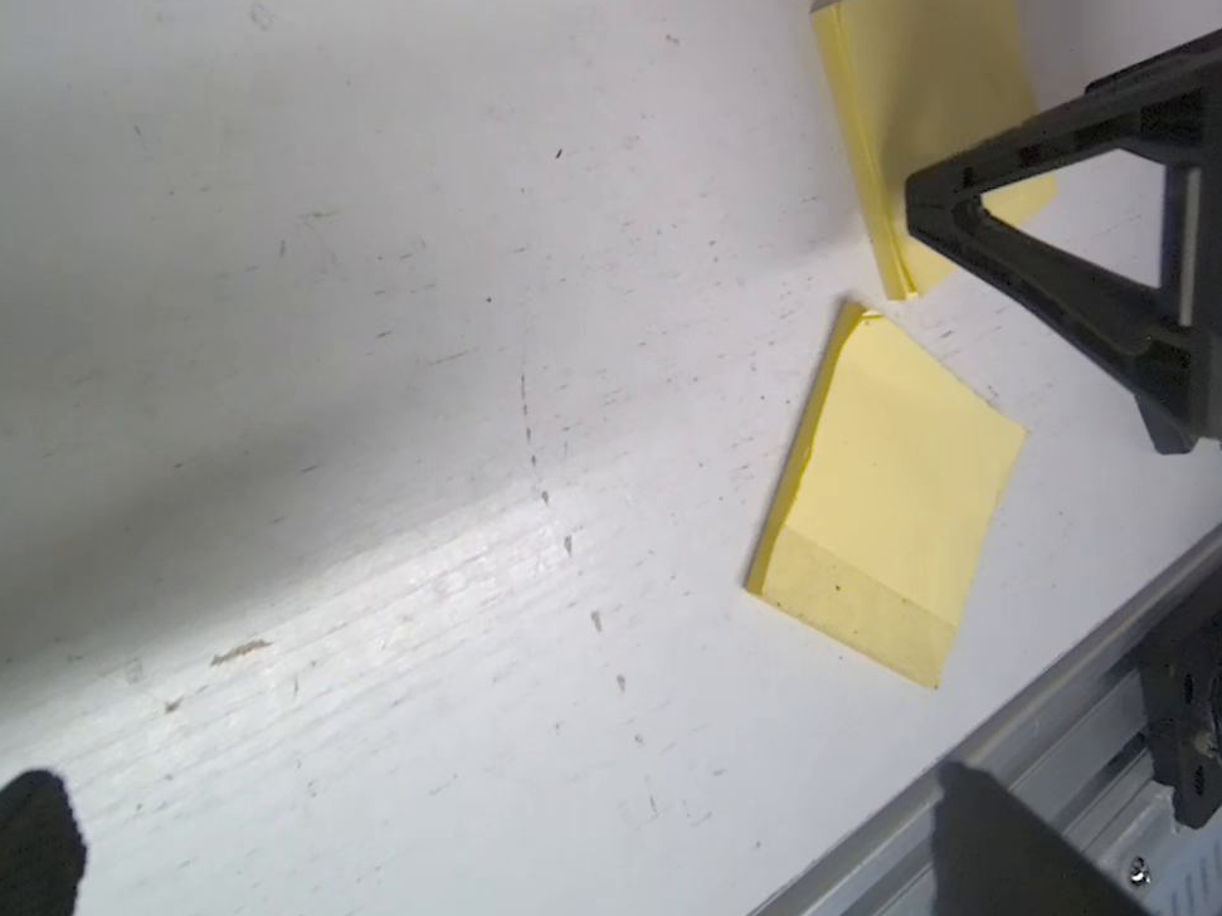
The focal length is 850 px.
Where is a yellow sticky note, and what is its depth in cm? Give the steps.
Location: (901, 462)
Opposite edges: (838, 639), (938, 362)
Size in the image = sqrt((938 - 838)^2 + (639 - 362)^2) = 294 px
Actual size ≈ 7.7 cm
Depth = focal length * actual size / size in the image = 850 * 7.7 / 294 = 22.3 cm
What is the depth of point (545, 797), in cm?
18.6
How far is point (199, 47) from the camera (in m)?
0.15
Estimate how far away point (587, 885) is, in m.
0.19
